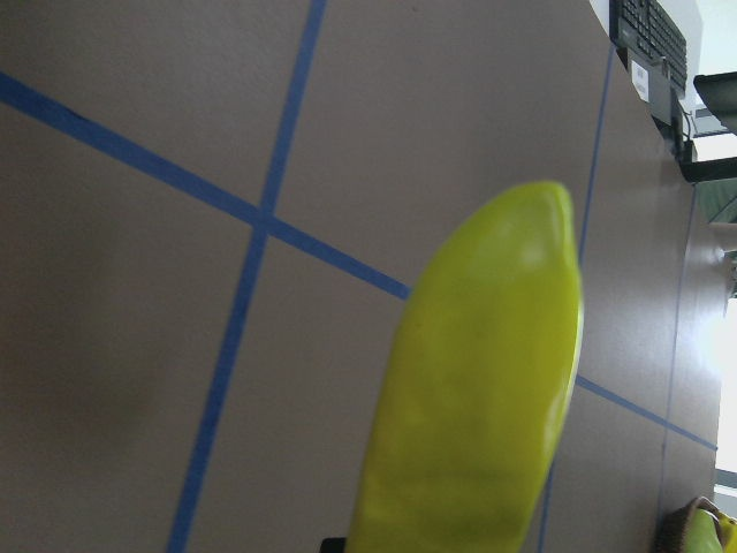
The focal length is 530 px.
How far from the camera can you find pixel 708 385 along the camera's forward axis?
3.406 ft

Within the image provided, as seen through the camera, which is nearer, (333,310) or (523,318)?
(523,318)

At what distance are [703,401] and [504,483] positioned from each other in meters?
1.109

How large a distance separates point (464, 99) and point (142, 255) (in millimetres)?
280

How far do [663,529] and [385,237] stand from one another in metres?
0.770

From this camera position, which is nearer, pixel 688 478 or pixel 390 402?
pixel 390 402

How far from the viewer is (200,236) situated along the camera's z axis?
0.836 feet

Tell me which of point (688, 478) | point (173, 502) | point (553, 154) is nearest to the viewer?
point (173, 502)

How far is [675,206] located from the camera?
84.3 centimetres

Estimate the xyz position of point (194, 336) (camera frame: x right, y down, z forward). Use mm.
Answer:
(-83, 28, 253)

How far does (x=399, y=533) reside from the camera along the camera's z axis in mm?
109

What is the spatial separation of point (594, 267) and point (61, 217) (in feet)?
1.804

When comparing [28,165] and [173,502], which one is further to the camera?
[173,502]

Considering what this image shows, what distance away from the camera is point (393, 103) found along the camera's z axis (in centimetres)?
35.3

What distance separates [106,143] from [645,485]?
817mm

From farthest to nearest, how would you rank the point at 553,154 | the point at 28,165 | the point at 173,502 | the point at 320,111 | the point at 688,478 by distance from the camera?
the point at 688,478 → the point at 553,154 → the point at 320,111 → the point at 173,502 → the point at 28,165

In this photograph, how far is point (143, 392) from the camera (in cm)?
23.7

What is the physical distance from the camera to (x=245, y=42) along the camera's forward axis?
27.0 centimetres

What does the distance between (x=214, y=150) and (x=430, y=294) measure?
0.185 m

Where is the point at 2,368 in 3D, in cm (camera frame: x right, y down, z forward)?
(-13.6, 3.3, 19.8)

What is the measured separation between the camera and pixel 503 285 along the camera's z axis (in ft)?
0.345

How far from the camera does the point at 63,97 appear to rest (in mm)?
211

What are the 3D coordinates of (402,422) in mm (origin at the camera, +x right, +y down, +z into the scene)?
(7, 29, 108)
